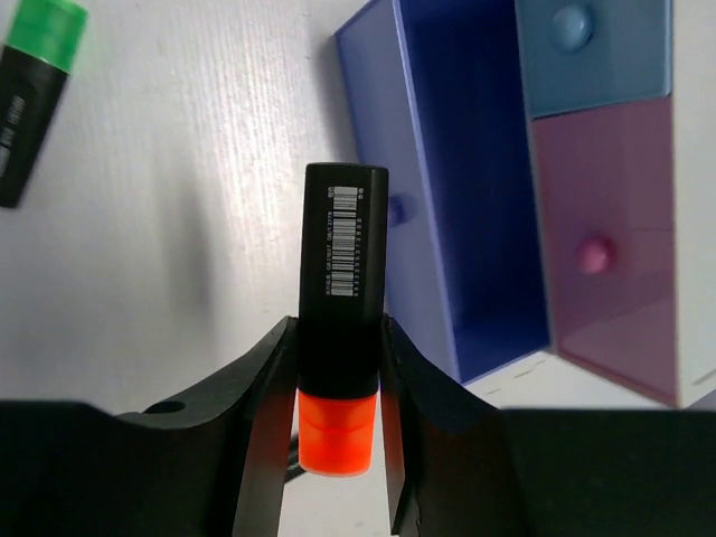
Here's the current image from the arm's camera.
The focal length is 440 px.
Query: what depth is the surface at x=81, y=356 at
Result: Approximately 24.7 centimeters.
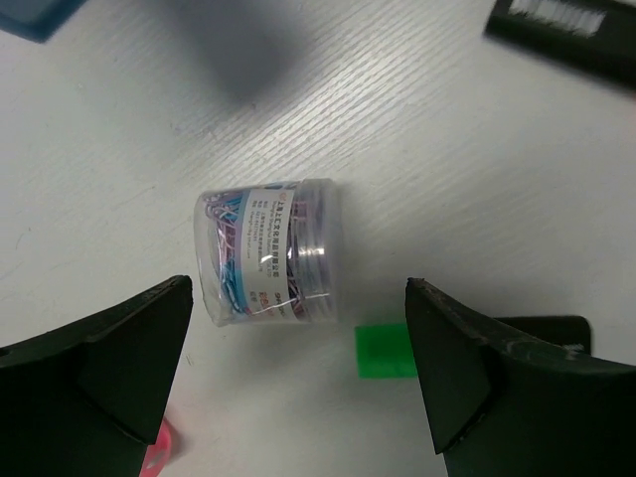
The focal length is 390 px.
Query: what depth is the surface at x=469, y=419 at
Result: Approximately 8.8 centimeters.
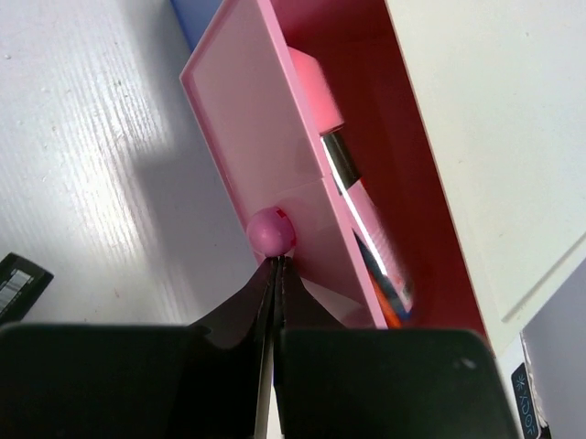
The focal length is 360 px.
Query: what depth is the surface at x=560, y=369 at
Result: Approximately 45.6 centimeters.
